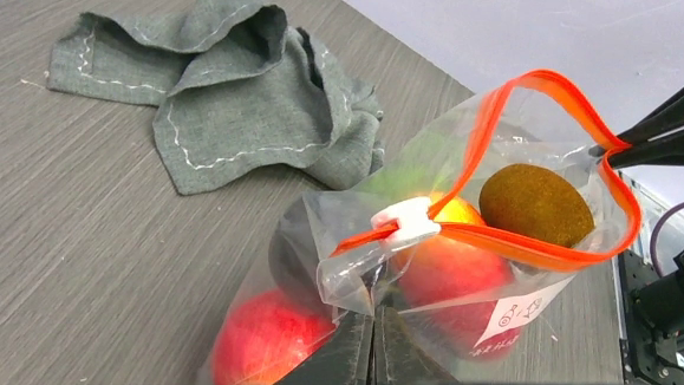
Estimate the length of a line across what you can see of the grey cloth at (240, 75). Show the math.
Physical span ~ 16.2 cm
Opposite edges: (166, 168), (286, 19)
Span in pixels = sqrt((286 - 166)**2 + (168 - 19)**2) = 191 px
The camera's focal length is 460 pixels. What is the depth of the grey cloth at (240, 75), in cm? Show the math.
Depth = focal length * physical span / span in pixels = 460 * 16.2 / 191 = 39.0 cm
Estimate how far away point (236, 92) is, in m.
0.407
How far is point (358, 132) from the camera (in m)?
0.437
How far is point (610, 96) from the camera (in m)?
0.688
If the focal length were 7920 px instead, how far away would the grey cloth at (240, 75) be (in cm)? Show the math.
Depth = focal length * physical span / span in pixels = 7920 * 16.2 / 191 = 671.7 cm
